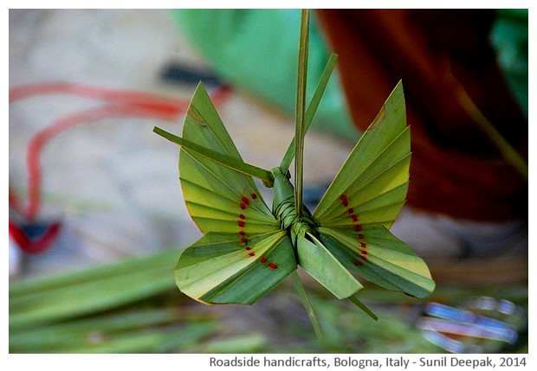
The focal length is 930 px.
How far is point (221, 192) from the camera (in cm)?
47.1
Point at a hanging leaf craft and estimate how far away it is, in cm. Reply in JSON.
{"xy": [289, 224], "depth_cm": 46.8}
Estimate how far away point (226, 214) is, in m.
0.47
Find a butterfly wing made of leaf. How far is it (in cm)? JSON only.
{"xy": [216, 180], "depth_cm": 47.1}
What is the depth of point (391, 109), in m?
0.47
